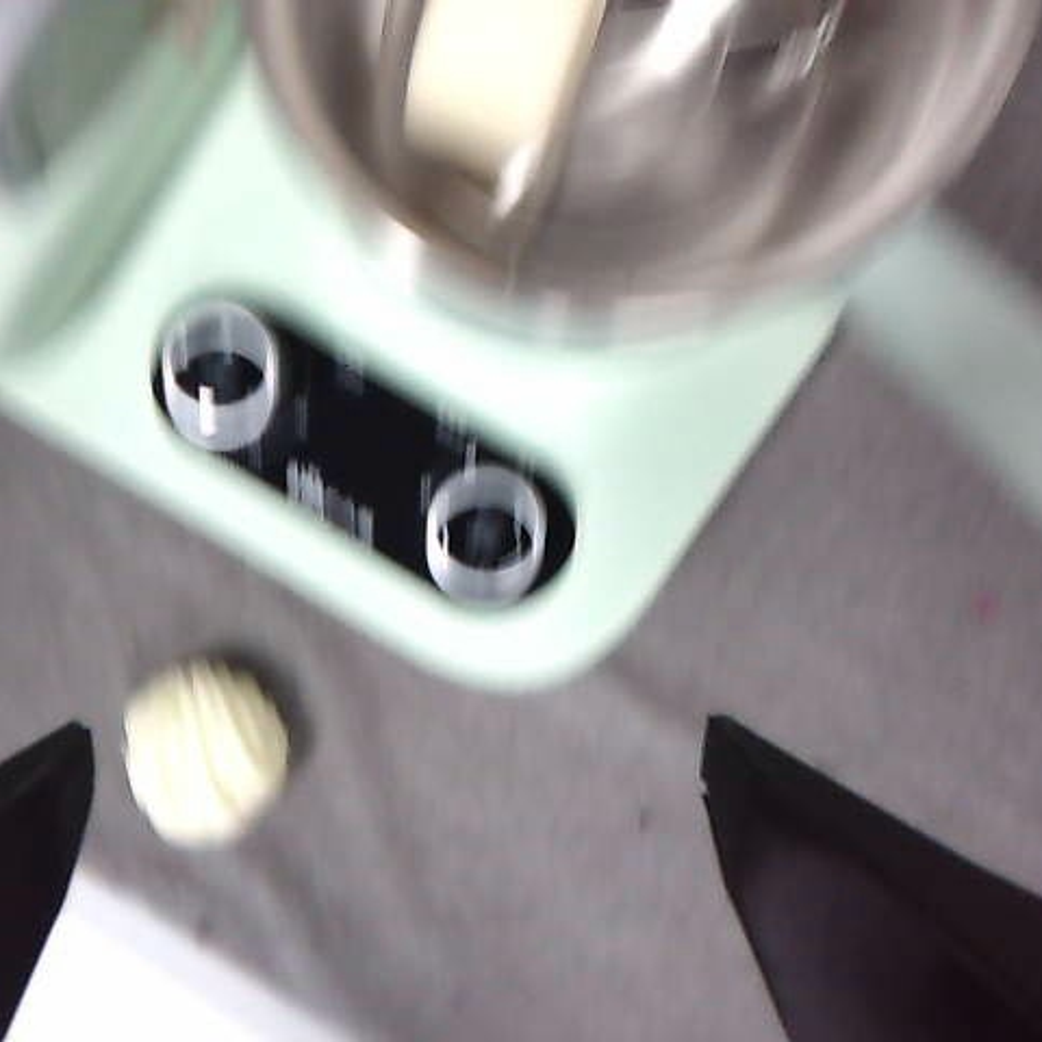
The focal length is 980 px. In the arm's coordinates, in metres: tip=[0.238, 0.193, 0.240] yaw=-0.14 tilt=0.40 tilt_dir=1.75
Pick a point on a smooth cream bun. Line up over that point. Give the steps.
Smooth cream bun: at (493, 66)
Going straight down, the gripper lands at: (468, 627)
Gap right in the picture: about 0.006 m
Gap up in the picture: about 0.130 m
Picture right, in the arm's axes = (cos(yaw), sin(yaw)) = (cos(-0.14), sin(-0.14)) = (0.990, -0.140)
Picture up, in the arm's axes = (-sin(yaw), cos(yaw)) = (0.140, 0.990)
Move = gap right * picture right + gap up * picture up = 0.006 * (0.990, -0.140) + 0.130 * (0.140, 0.990) = (0.024, 0.128) m
Goal = tip + move = (0.238, 0.193) + (0.024, 0.128) = (0.262, 0.321) m
Distance to move = sqrt(0.024^2 + 0.128^2) = 0.130 m
Lined up already (within 0.02 m)? 0.130 >= 0.02, so no
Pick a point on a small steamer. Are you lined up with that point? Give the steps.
Small steamer: at (641, 131)
Going straight down, the gripper lands at: (468, 627)
Gap right in the picture: about 0.041 m
Gap up in the picture: about 0.125 m
Picture right, in the arm's axes = (cos(yaw), sin(yaw)) = (cos(-0.14), sin(-0.14)) = (0.990, -0.140)
Picture up, in the arm's axes = (-sin(yaw), cos(yaw)) = (0.140, 0.990)
Move = gap right * picture right + gap up * picture up = 0.041 * (0.990, -0.140) + 0.125 * (0.140, 0.990) = (0.058, 0.118) m
Goal = tip + move = (0.238, 0.193) + (0.058, 0.118) = (0.296, 0.311) m
Distance to move = sqrt(0.058^2 + 0.118^2) = 0.131 m
Lined up (within 0.02 m)? 0.131 >= 0.02, so no
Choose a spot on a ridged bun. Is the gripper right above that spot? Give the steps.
Ridged bun: at (209, 750)
Going straight down, the gripper lands at: (468, 627)
Gap right in the picture: about -0.086 m
Gap up in the picture: about -0.046 m
Picture right, in the arm's axes = (cos(yaw), sin(yaw)) = (cos(-0.14), sin(-0.14)) = (0.990, -0.140)
Picture up, in the arm's axes = (-sin(yaw), cos(yaw)) = (0.140, 0.990)
Move = gap right * picture right + gap up * picture up = -0.086 * (0.990, -0.140) + (-0.046) * (0.140, 0.990) = (-0.092, -0.033) m
Goal = tip + move = (0.238, 0.193) + (-0.092, -0.033) = (0.146, 0.160) m
Distance to move = sqrt((-0.092)^2 + (-0.033)^2) = 0.098 m
Lined up (within 0.02 m)? 0.098 >= 0.02, so no
